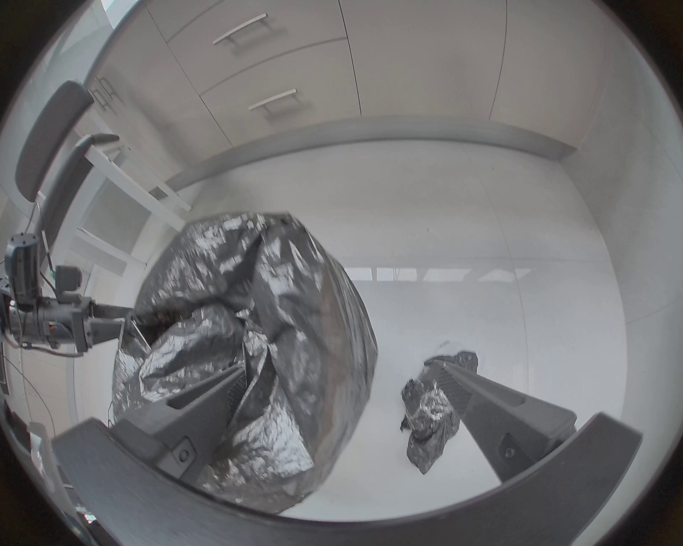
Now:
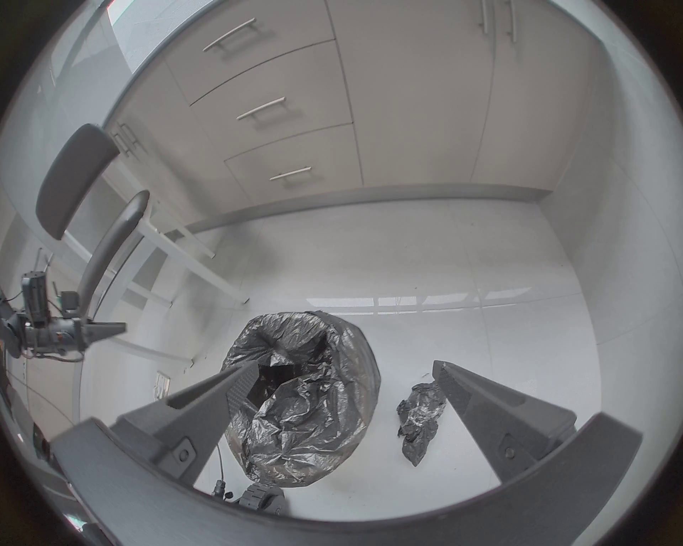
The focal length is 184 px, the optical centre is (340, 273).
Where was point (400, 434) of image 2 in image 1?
[404, 428]
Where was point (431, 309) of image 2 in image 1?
[448, 256]
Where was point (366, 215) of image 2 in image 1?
[364, 152]
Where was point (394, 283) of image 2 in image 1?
[399, 224]
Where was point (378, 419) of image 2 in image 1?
[373, 405]
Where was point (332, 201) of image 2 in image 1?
[324, 140]
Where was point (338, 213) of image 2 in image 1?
[331, 152]
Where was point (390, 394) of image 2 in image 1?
[392, 372]
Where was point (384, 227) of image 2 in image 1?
[385, 164]
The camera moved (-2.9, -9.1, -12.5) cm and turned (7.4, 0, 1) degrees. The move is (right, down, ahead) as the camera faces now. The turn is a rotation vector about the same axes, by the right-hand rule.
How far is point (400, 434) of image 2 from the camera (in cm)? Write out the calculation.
In image 1: (404, 428)
Lens distortion: too large to triangulate
Depth ≈ 33.0 cm
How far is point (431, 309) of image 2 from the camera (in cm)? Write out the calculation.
In image 1: (448, 256)
Lens distortion: too large to triangulate
Depth ≈ 46.9 cm
